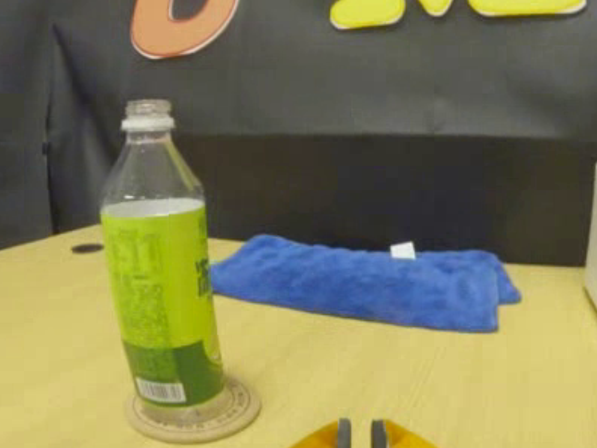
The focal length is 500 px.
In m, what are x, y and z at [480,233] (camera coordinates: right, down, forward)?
(0.255, 0.012, 0.665)

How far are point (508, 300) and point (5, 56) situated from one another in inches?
48.59

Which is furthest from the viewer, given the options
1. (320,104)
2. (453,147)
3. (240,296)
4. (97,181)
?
(97,181)

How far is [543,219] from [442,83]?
255mm

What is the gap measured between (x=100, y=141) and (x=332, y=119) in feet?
2.080

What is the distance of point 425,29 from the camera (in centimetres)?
64.7

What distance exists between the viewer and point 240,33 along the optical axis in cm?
83.3

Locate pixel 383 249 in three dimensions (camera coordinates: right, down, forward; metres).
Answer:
(0.131, 0.043, 0.752)

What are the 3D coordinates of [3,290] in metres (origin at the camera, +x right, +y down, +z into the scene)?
(-0.395, 0.092, 0.569)

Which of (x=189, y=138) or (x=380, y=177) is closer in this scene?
(x=380, y=177)

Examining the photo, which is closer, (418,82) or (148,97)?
(418,82)

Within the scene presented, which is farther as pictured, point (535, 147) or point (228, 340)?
point (535, 147)

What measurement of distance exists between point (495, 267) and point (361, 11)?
47.7cm

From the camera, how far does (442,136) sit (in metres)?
0.662

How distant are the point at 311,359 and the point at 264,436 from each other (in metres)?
0.114

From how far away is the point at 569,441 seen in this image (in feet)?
0.750

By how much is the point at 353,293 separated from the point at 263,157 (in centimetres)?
41.4

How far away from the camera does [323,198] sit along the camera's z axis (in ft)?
2.595

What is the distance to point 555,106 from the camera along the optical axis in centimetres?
56.5

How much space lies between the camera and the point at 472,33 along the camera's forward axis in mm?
609

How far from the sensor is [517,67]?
0.583 m

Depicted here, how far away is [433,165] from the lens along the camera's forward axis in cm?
67.9

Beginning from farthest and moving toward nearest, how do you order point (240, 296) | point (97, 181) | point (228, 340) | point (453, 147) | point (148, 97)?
point (97, 181), point (148, 97), point (453, 147), point (240, 296), point (228, 340)
